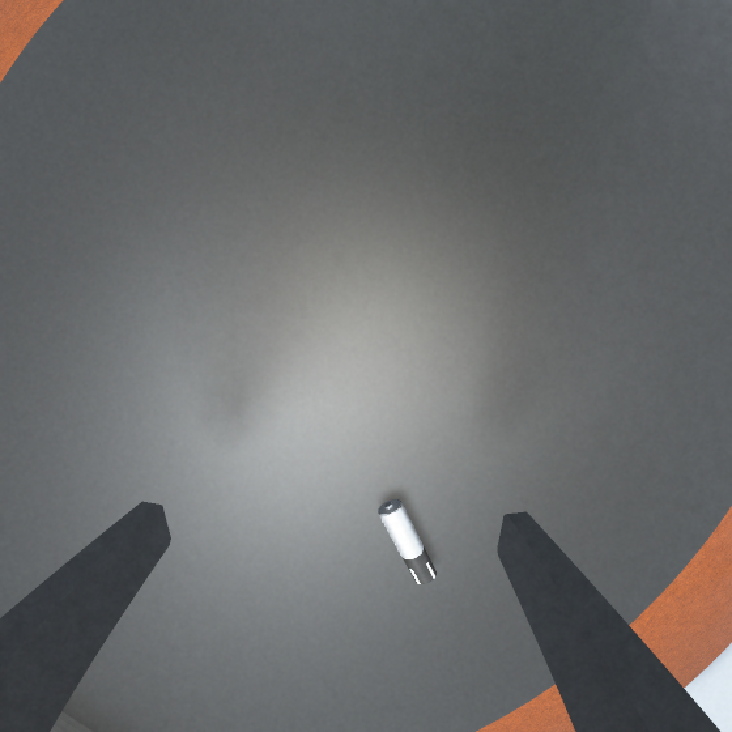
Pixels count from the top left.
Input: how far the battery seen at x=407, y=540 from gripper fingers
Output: That's about 0.06 meters.
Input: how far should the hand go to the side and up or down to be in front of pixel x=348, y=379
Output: 0.00 meters to the right and 0.03 meters up should do it.
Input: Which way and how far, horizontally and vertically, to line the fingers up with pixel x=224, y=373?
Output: 0.04 meters to the left and 0.04 meters up to line up with pixel x=224, y=373.
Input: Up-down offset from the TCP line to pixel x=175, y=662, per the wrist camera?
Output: Should be 0.16 meters down.
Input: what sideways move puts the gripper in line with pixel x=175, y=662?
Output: 0.12 meters to the left or so.
